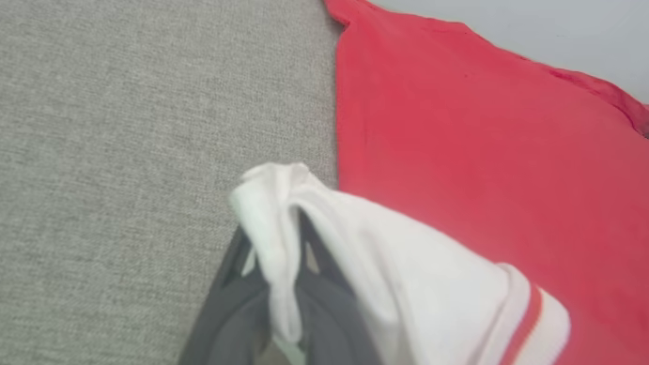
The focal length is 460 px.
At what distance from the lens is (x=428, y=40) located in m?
0.324

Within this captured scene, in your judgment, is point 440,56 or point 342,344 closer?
point 342,344

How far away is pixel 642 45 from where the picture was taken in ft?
2.002

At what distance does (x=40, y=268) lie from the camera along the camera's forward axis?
126 millimetres

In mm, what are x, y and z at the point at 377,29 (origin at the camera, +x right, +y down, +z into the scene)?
(33, -98, 297)

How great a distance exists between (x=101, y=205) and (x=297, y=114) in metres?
0.099

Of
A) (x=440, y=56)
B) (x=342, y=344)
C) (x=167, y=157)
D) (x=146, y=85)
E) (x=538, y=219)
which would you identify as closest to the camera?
(x=342, y=344)

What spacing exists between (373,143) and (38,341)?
15.5 centimetres

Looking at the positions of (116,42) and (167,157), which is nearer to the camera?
(167,157)

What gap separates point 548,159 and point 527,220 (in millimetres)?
65

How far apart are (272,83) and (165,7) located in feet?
0.247

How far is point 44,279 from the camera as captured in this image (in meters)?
0.125

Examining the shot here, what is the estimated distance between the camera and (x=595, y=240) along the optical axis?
0.789ft

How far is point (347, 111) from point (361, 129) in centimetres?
1.3

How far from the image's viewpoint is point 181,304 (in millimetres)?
136

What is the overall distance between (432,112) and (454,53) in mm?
92

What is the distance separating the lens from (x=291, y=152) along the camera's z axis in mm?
195

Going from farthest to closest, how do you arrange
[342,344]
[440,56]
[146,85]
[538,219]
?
[440,56] → [538,219] → [146,85] → [342,344]

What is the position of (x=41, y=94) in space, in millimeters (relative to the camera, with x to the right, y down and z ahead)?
(-108, -34, 167)

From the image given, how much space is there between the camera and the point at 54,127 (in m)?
0.159

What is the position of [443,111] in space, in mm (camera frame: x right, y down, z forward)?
(67, -41, 265)

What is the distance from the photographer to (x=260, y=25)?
263 millimetres

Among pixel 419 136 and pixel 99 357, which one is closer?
pixel 99 357
